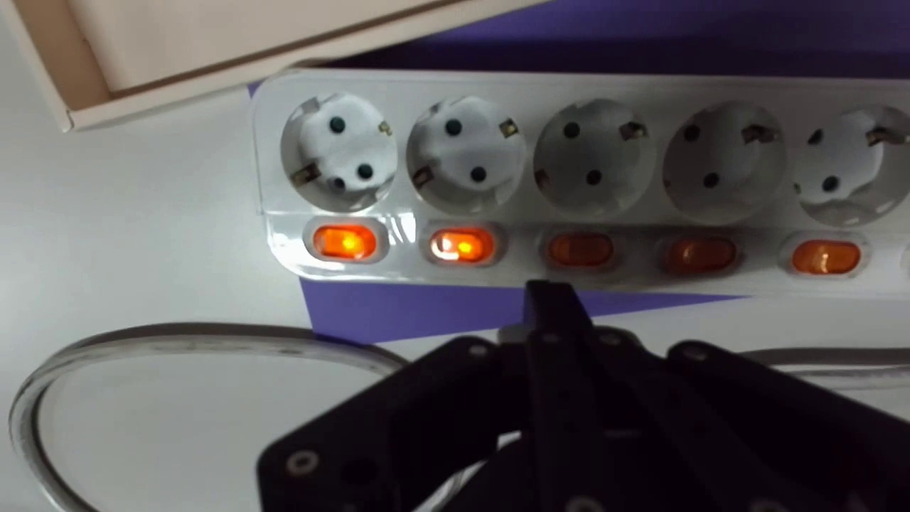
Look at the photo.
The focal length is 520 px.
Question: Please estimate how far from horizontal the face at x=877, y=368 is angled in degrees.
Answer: around 16 deg

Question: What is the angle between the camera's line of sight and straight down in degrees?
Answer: around 20 deg

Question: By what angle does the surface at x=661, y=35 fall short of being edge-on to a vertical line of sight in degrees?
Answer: around 87 deg

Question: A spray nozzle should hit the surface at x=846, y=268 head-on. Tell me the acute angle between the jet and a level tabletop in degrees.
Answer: around 84 deg

